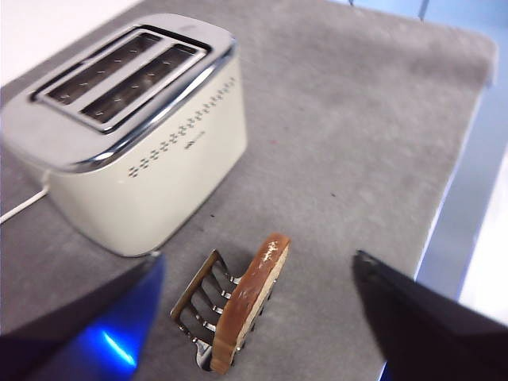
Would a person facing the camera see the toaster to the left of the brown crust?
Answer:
no
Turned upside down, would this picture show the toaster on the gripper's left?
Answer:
no
